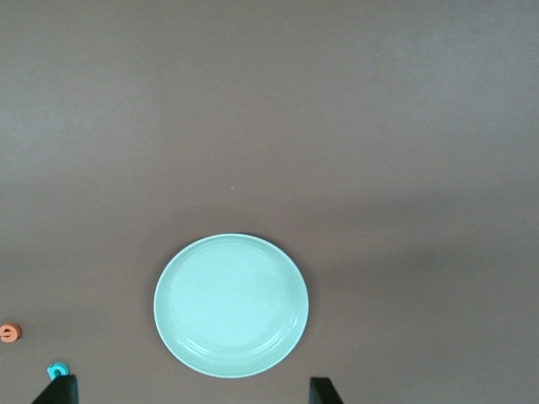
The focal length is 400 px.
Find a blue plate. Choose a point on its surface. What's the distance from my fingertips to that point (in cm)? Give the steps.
Where the fingertips would meet: pixel (197, 386), depth ≈ 16.4 cm
Blue plate: pixel (231, 302), depth ≈ 52.5 cm
Forward = object depth − fingertip depth = 52.5 − 16.4 = 36.1 cm
Right of the fingertips ≈ 2.2 cm
Down from the fingertips ≈ 2.0 cm
Distance = √(forward² + right² + down²) = √(36.1² + 2.2² + 2.0²) = 36.2 cm
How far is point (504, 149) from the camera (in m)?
0.48
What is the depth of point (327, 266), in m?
0.51
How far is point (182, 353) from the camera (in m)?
0.53
